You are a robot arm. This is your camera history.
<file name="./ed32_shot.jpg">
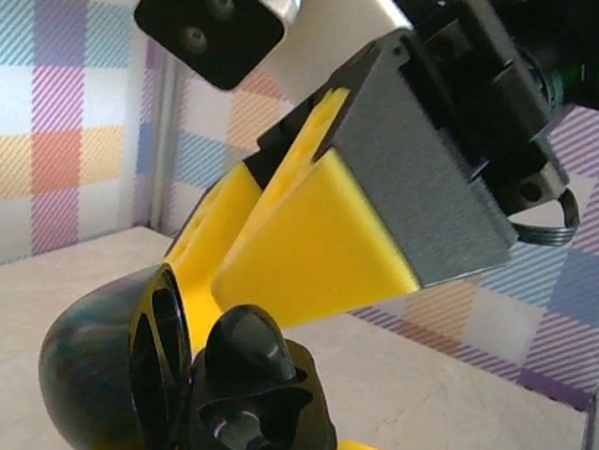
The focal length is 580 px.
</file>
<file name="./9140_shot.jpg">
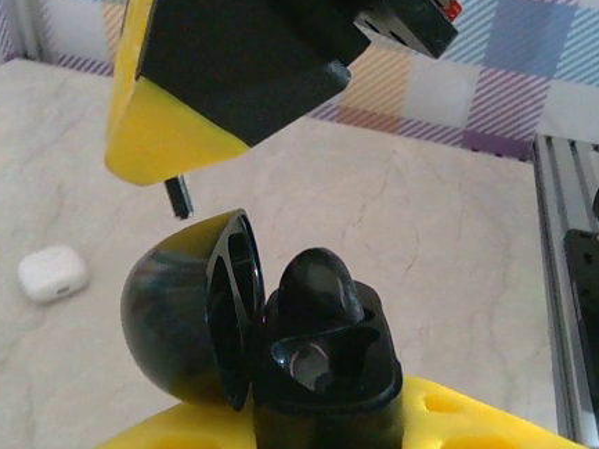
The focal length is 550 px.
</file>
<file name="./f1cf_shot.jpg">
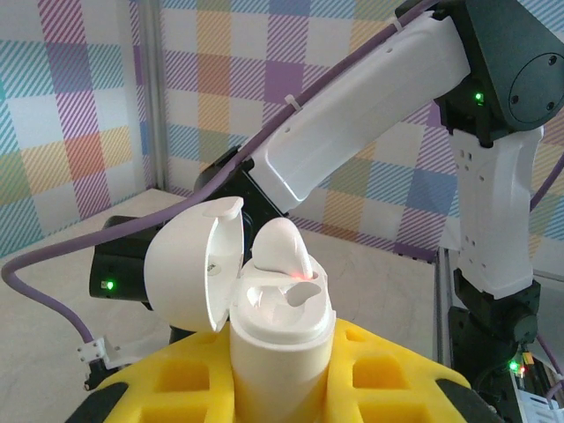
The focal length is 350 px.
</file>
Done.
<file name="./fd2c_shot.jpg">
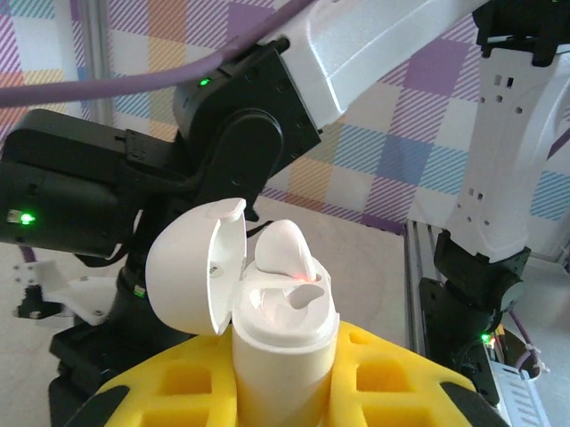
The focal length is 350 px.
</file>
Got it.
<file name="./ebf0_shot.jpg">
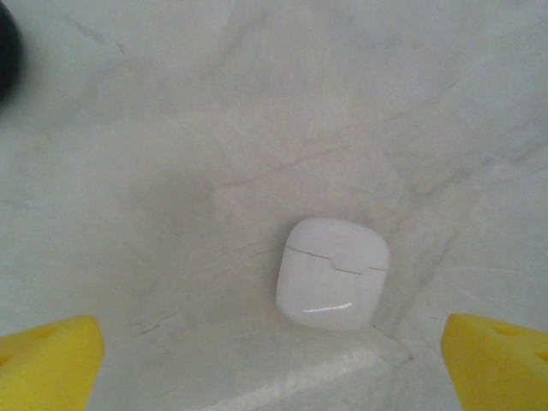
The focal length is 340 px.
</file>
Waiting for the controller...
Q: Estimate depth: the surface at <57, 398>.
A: Around 0.079m.
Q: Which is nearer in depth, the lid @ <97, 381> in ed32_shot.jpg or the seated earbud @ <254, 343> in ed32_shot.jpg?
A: The lid.
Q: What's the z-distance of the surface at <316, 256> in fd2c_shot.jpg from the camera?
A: Around 0.557m.
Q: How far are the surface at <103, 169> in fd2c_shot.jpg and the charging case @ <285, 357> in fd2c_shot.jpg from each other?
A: Around 0.155m.
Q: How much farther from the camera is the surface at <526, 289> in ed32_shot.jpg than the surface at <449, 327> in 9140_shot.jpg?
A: 0.354m.
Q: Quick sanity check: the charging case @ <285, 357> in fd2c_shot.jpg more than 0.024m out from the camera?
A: Yes.
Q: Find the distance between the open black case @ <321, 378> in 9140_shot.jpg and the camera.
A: Around 0.077m.
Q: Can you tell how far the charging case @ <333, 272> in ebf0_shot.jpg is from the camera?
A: Around 0.146m.
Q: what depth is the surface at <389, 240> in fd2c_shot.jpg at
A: Around 0.644m.
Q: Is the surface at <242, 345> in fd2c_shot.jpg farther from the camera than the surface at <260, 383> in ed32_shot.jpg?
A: No.
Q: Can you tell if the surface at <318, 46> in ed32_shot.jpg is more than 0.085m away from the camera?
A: Yes.
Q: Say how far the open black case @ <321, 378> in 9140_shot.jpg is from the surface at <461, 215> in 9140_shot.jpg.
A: Around 0.487m.
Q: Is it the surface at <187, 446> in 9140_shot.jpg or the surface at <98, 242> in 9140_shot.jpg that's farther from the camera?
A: The surface at <98, 242> in 9140_shot.jpg.
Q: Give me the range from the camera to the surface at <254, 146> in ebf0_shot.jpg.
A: Around 0.144m.
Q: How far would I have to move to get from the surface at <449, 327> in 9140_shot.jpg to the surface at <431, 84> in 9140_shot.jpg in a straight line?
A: Around 0.386m.
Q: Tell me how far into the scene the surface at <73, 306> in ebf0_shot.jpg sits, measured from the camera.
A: Around 0.127m.
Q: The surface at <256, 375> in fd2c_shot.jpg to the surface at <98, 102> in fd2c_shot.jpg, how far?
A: Around 0.890m.
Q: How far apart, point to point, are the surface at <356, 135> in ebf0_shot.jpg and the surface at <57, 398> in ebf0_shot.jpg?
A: Around 0.143m.
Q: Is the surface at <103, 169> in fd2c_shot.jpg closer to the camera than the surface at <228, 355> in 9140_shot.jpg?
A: No.
